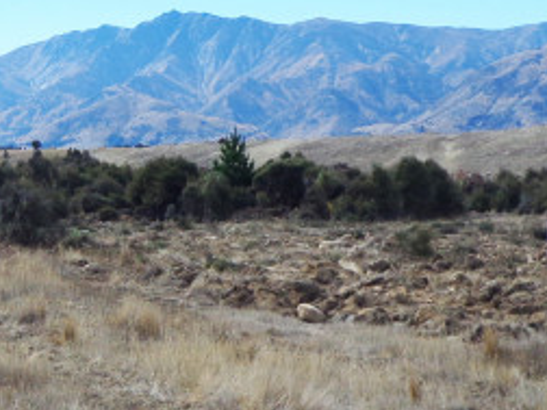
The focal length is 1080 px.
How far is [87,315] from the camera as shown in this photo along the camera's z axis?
43.6 feet

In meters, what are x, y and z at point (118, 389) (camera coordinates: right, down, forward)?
(-1.37, 1.61, 9.62)

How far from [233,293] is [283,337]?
3.47 m

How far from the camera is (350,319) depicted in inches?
577

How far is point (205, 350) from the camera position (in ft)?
35.3

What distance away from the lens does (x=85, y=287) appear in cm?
1651

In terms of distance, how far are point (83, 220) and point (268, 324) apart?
17.3 m

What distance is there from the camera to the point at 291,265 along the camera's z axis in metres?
20.2

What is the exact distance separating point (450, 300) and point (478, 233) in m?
11.8

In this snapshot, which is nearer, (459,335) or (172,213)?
(459,335)

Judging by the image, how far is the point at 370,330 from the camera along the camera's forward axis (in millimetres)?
13583

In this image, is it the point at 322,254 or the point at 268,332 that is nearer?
the point at 268,332

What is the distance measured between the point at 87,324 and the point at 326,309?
402 centimetres

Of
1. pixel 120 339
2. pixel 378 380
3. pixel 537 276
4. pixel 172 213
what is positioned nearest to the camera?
pixel 378 380

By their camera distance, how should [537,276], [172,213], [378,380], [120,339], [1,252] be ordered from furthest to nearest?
1. [172,213]
2. [1,252]
3. [537,276]
4. [120,339]
5. [378,380]

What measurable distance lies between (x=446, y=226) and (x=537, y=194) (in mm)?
9530

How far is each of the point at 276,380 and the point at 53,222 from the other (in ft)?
51.0

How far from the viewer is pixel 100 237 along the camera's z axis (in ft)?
85.3

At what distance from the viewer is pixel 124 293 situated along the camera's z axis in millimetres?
16416

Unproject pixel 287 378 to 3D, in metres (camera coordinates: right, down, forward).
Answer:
(0.11, 1.46, 9.33)

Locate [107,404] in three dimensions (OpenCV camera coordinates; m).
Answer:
(-1.35, 1.61, 8.87)

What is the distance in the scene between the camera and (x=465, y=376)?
1049cm

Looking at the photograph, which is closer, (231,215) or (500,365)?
(500,365)
